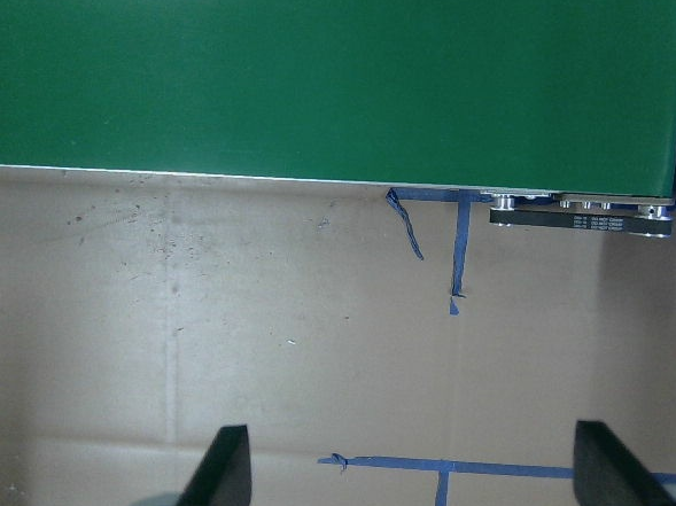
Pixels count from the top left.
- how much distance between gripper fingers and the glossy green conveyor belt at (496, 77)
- roughly 28 centimetres
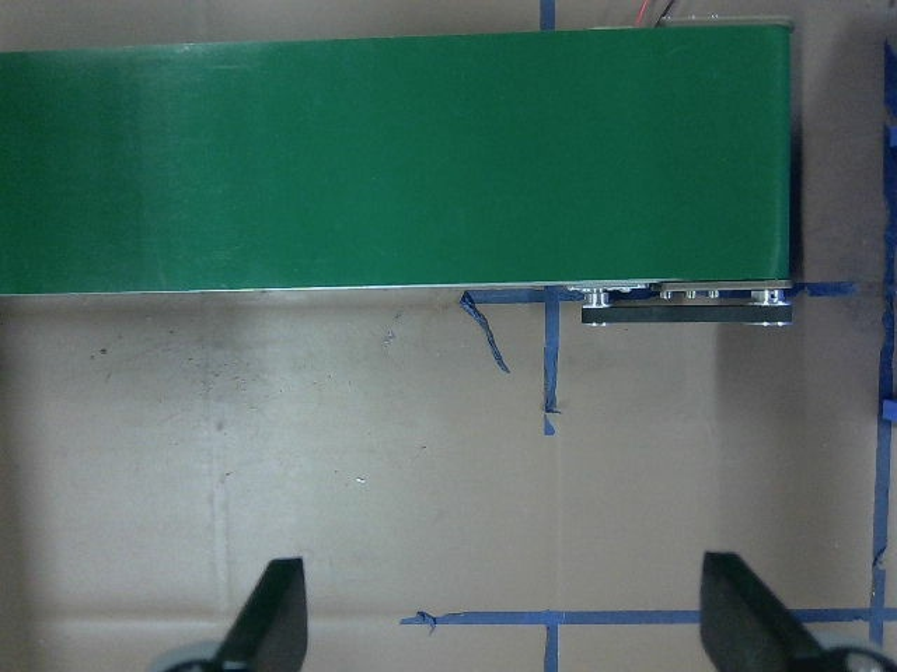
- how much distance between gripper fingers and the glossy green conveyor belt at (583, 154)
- roughly 29 centimetres
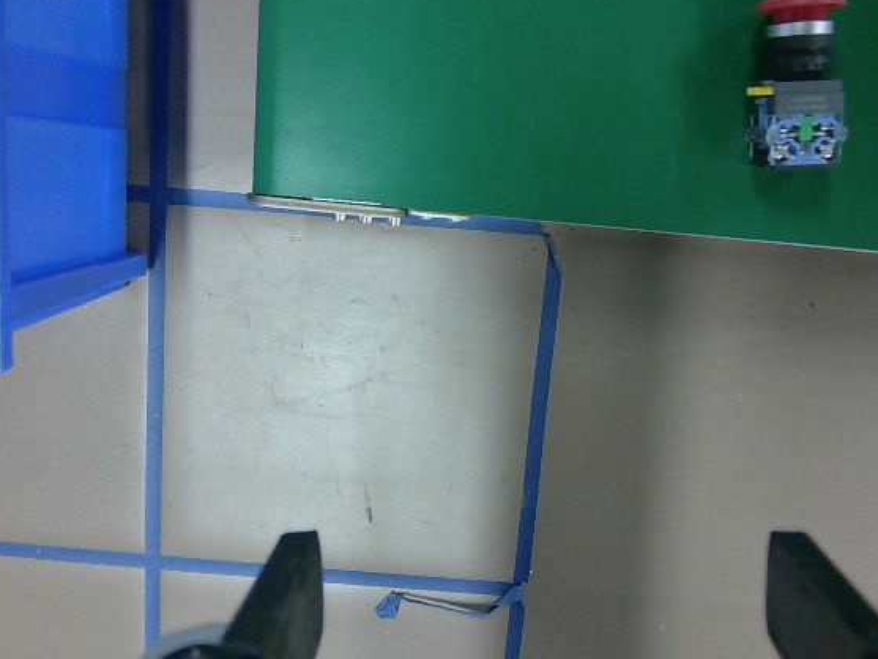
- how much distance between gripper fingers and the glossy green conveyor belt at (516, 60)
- roughly 26 centimetres
